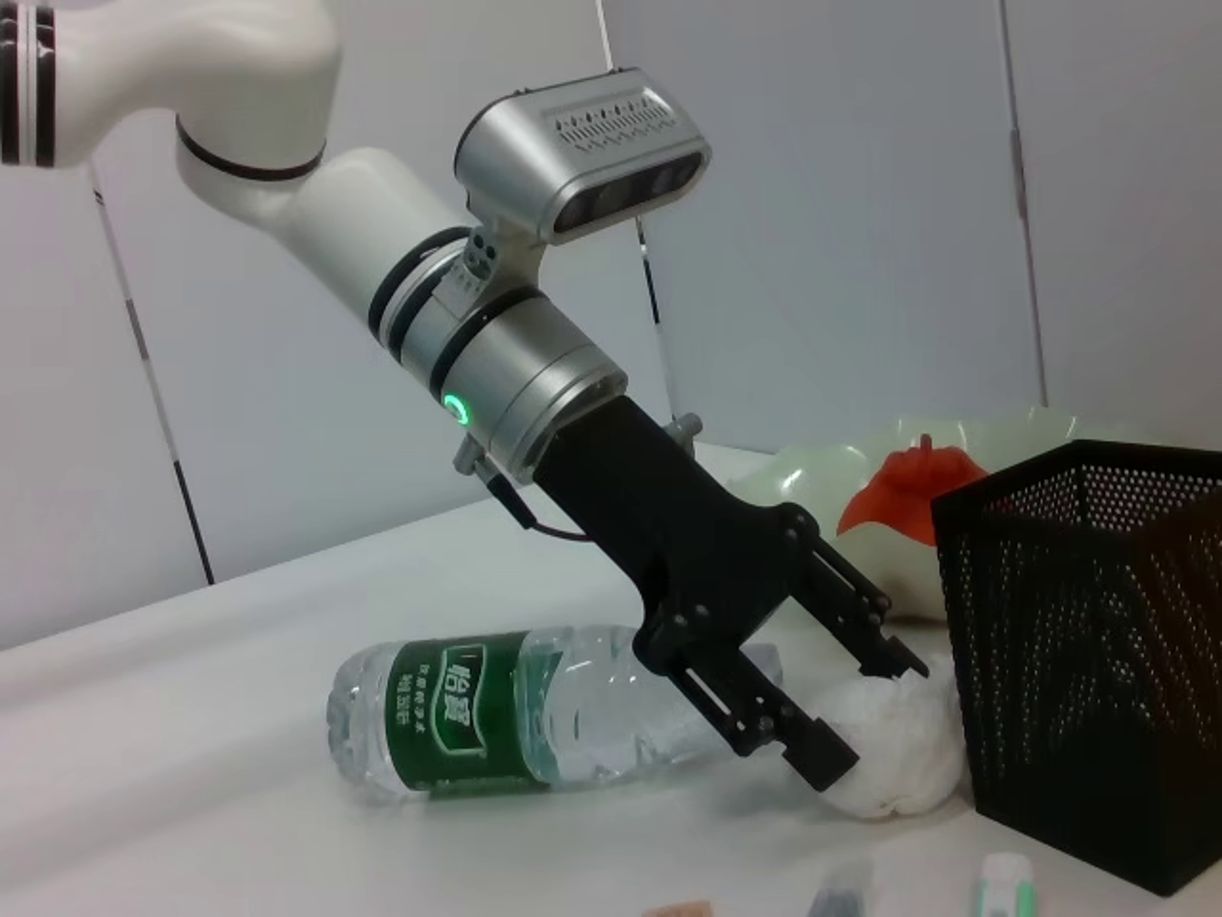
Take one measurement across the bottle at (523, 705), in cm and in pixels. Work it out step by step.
Real size: about 5.7 cm
Edges: (517, 633), (531, 785)
Size in pixels = sqrt((531 - 517)^2 + (785 - 633)^2) = 153 px
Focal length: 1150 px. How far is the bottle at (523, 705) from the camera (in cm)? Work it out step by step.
Depth = focal length * real size / size in pixels = 1150 * 5.7 / 153 = 42.8 cm
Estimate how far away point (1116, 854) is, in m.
0.338
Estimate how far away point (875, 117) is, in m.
0.712
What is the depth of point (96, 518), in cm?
84.0
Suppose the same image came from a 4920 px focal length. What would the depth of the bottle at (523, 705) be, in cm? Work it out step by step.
Depth = focal length * real size / size in pixels = 4920 * 5.7 / 153 = 183.3 cm
